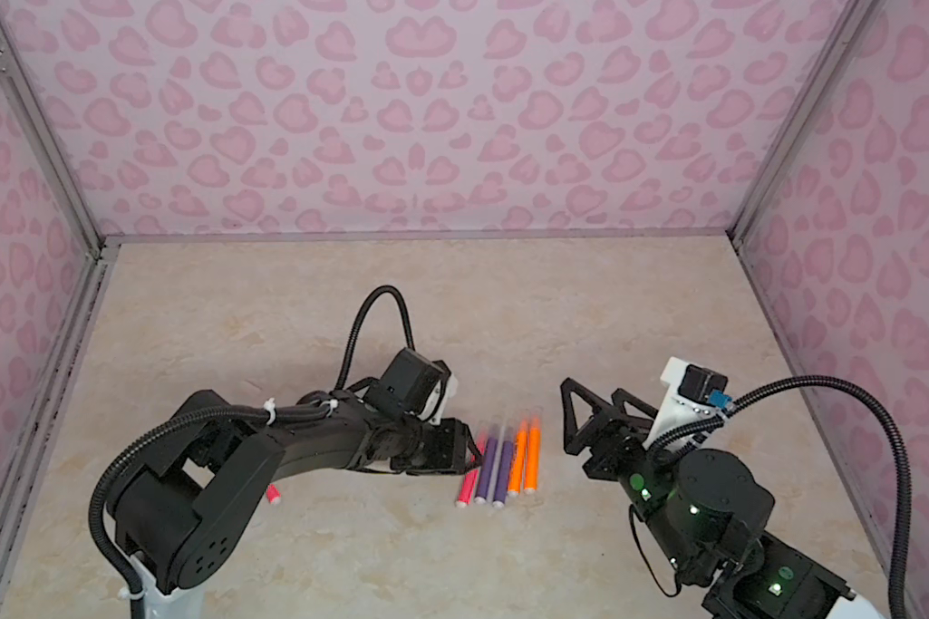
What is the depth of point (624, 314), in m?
1.12
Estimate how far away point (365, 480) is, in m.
0.94
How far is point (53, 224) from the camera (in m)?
1.15
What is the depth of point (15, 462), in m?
1.01
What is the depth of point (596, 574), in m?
0.85
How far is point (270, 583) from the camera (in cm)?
85.4
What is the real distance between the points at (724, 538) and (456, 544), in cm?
40.1
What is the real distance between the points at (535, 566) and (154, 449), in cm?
54.7
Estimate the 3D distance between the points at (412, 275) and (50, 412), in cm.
61.6
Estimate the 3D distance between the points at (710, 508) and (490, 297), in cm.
65.4
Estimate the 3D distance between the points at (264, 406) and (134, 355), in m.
0.58
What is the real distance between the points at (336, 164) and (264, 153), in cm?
12.2
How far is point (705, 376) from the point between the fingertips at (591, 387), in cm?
14.3
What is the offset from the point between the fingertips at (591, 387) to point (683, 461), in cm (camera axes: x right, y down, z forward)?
1.9, 3.6, -18.3
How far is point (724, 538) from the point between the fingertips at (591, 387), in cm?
22.0
